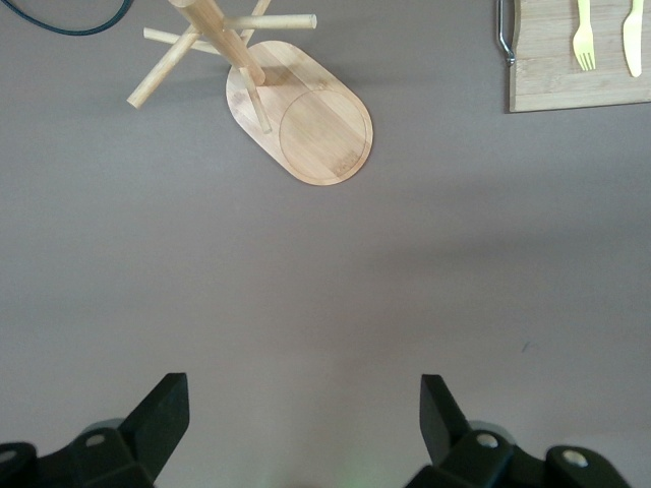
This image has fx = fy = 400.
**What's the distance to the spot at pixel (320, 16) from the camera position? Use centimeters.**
51.9 centimeters

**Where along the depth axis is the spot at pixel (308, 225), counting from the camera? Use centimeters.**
57.9 centimeters

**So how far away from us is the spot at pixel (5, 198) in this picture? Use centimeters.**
56.4 centimeters

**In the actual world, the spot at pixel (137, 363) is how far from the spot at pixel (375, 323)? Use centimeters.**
38.3 centimeters

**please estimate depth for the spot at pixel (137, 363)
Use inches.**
24.5 inches

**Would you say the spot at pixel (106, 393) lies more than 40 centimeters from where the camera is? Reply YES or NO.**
YES

